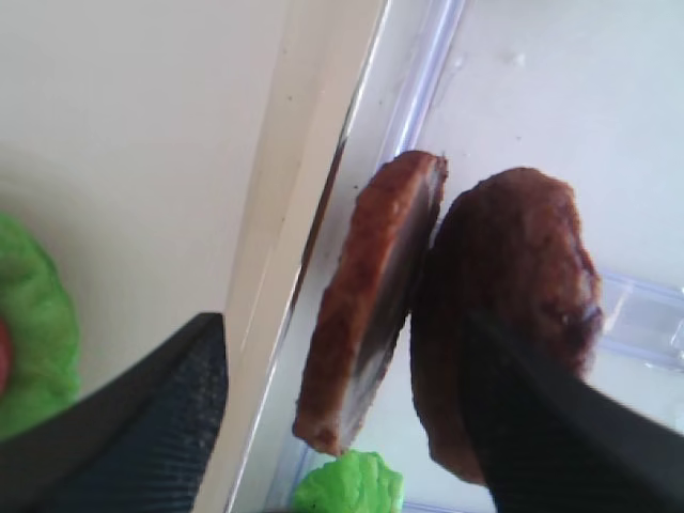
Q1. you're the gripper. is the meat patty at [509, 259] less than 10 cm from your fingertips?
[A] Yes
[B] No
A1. A

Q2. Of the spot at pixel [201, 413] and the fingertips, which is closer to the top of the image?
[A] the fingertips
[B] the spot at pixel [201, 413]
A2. A

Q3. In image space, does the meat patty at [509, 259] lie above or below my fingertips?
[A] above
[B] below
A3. A

